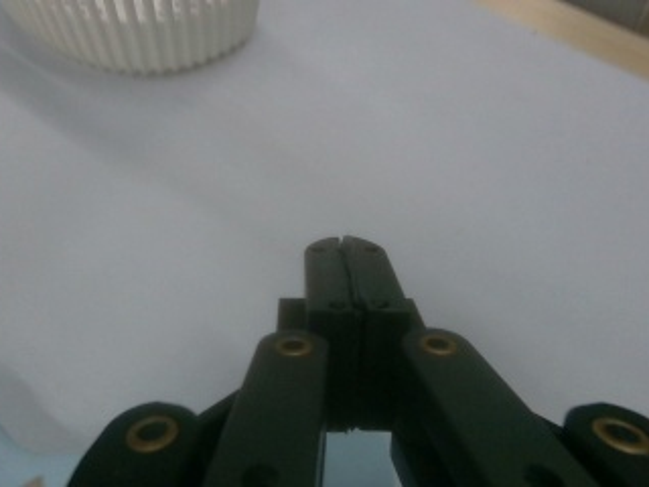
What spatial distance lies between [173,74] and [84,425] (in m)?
0.17

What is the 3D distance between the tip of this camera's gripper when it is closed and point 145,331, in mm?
88

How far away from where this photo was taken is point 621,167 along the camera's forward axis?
9.71 inches

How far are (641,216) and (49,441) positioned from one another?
0.28 meters

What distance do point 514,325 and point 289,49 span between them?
0.19 metres

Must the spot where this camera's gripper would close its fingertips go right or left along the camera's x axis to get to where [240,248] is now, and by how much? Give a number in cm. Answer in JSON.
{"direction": "left", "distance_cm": 3.8}

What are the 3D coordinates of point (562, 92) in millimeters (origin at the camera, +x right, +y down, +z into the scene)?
(144, -92, 274)

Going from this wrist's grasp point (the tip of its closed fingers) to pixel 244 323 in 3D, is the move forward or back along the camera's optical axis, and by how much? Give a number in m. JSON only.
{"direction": "forward", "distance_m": 0.055}

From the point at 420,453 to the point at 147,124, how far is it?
0.20 meters

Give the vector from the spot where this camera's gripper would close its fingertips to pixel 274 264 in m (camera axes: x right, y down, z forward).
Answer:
(-0.024, 0.002, 0.070)

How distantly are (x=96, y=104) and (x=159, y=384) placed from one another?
146 millimetres

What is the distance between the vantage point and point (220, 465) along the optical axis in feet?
0.16

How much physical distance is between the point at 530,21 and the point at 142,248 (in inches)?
13.69

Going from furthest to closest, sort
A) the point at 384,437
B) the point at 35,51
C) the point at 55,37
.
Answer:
the point at 35,51 → the point at 55,37 → the point at 384,437

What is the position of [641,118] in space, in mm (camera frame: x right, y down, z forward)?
(189, -75, 272)

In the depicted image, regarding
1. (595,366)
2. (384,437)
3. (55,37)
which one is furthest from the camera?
(55,37)

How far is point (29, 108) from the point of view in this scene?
8.11 inches

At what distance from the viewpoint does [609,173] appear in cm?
24.3

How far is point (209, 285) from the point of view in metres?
0.17

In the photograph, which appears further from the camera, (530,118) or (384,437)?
(530,118)

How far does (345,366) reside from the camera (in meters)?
0.08

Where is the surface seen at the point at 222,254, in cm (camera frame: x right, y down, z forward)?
(-4.3, 0.5, 18.2)

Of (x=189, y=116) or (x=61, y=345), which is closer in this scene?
(x=61, y=345)

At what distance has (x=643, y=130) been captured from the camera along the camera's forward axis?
26.6 centimetres

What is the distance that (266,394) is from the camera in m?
0.06

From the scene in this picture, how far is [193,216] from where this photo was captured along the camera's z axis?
7.45 inches
